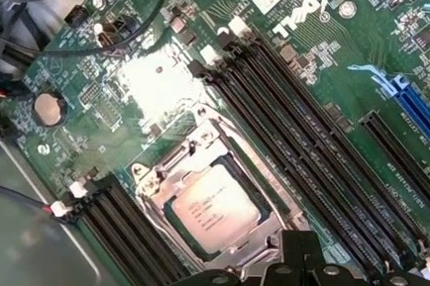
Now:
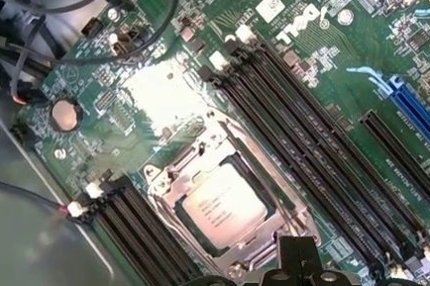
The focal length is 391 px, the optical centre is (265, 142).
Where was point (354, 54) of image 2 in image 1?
[356, 51]
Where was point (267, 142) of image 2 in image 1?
[261, 142]
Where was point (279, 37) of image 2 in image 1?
[276, 30]
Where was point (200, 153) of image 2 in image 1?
[191, 153]
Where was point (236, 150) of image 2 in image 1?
[228, 151]
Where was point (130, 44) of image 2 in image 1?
[116, 34]
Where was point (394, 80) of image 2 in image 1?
[399, 80]
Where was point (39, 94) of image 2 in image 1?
[20, 86]
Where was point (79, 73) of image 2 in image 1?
[63, 65]
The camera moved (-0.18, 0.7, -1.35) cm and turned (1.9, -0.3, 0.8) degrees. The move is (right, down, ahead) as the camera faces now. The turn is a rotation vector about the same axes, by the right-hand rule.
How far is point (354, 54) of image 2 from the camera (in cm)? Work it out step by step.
Match in image 1: (356, 51)
Lens distortion: small
Without the rotation = (356, 51) rotated by (-1.9, 0.3, -0.8) degrees = (356, 63)
Disparity in y = 63 − 54 = 9 px, too small to triangulate
Depth by eye ≈ 20.7 cm
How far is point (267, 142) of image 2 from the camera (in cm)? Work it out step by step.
Match in image 1: (261, 142)
Lens distortion: small
Without the rotation = (261, 142) rotated by (-1.9, 0.3, -0.8) degrees = (263, 155)
Disparity in y = 155 − 142 = 13 px
Pixels from centre = 155 − 142 = 13 px
Depth = (focal length × move down − pixels from centre × move ahead) / disparity = (391 × 0.7 − 13 × (-1.35)) / 13 = (273.7 − (-17.55)) / 13 = 291.25 / 13 = 22.4 cm
